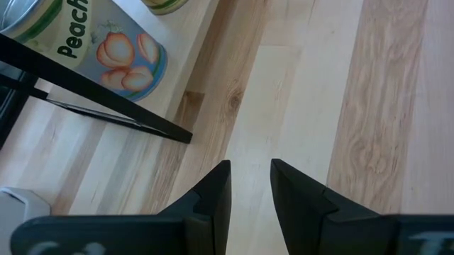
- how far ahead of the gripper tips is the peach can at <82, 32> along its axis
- 6.2 centimeters
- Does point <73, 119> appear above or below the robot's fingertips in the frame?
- Above
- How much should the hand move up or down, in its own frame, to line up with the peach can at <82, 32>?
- Up by 6.5 centimeters
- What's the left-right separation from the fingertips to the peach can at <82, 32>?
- Left by 10.5 centimeters
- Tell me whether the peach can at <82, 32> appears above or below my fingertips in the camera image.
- Above
